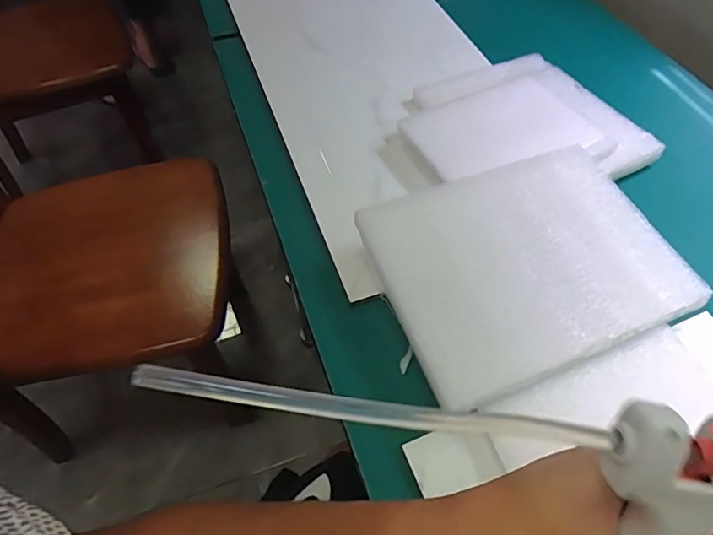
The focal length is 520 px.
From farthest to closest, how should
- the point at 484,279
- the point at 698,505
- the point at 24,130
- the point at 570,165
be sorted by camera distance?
the point at 24,130 > the point at 570,165 > the point at 484,279 > the point at 698,505

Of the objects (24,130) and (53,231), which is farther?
(24,130)

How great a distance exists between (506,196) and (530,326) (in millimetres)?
128

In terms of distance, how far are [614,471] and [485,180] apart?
324mm

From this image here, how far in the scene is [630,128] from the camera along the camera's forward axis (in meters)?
0.569

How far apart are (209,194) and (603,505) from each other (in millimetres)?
969

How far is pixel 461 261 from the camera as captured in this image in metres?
0.430

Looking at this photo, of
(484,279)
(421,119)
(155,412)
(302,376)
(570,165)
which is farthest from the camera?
(302,376)

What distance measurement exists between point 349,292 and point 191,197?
676 millimetres

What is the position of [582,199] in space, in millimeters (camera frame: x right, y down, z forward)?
(208, -63, 462)

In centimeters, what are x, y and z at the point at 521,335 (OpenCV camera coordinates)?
(12.6, 5.1, 39.3)

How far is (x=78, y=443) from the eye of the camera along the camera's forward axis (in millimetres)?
1173

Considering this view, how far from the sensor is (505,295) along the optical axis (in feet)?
1.348

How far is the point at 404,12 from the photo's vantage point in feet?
2.760

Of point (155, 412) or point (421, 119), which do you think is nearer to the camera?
point (421, 119)

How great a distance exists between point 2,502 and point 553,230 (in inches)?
16.66

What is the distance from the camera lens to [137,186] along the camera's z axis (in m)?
1.076

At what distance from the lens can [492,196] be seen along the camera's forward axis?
0.462m

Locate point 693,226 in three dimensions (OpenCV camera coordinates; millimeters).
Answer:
(406, -50, 600)

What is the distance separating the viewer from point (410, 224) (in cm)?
44.8

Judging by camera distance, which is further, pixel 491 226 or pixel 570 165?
pixel 570 165

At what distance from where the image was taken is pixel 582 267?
0.422 meters

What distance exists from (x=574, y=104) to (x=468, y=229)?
0.258m
